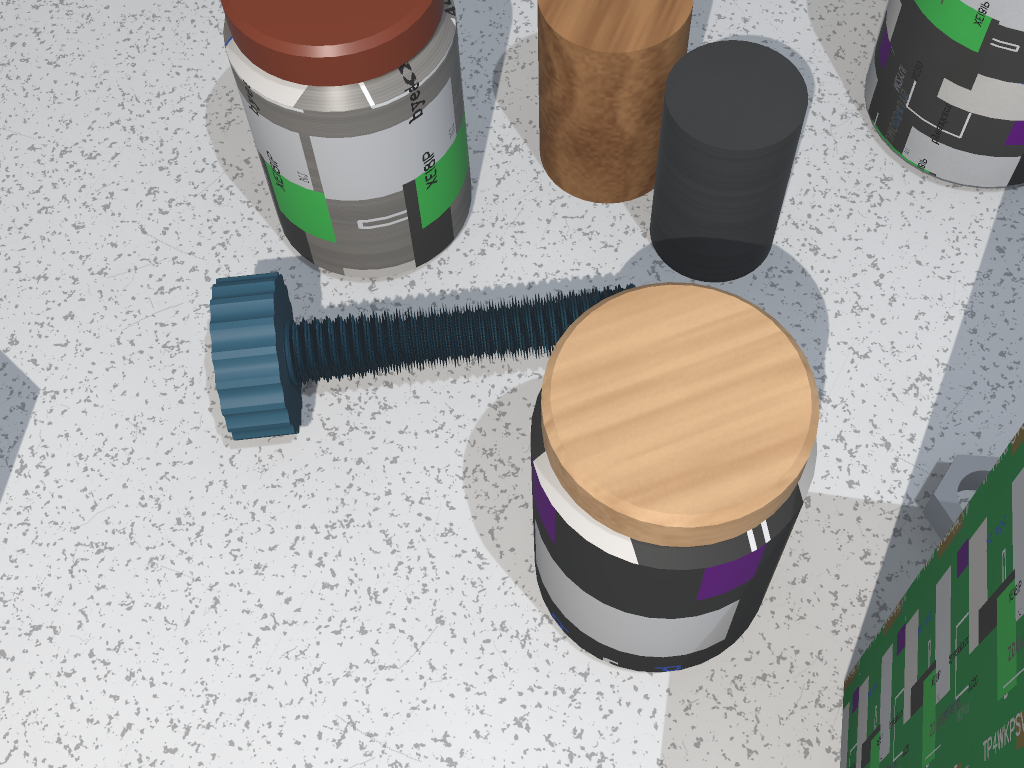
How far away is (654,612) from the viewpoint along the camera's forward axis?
1.033 feet

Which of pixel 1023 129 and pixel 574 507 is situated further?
pixel 1023 129

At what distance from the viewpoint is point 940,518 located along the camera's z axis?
14.75 inches

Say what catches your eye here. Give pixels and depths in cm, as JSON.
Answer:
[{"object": "cylinder", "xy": [606, 91], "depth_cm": 39.1}]

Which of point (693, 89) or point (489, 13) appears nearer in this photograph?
point (693, 89)

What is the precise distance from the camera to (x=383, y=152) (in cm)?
36.9

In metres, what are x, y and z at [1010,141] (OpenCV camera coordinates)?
(0.156, -0.076, 0.412)

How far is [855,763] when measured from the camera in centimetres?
32.9

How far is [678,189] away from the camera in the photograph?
1.285 feet

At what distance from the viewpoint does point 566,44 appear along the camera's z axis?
381 mm

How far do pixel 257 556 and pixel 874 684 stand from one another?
0.576 feet

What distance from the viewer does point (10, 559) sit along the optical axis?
38.5 cm

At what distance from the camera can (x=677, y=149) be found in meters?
0.378

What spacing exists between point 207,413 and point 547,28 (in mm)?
155

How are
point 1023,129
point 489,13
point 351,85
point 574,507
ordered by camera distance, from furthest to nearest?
point 489,13
point 1023,129
point 351,85
point 574,507

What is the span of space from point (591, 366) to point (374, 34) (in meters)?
0.110

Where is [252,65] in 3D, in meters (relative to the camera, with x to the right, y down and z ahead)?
(-0.070, -0.086, 0.355)

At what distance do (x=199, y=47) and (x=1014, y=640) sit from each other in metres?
0.367
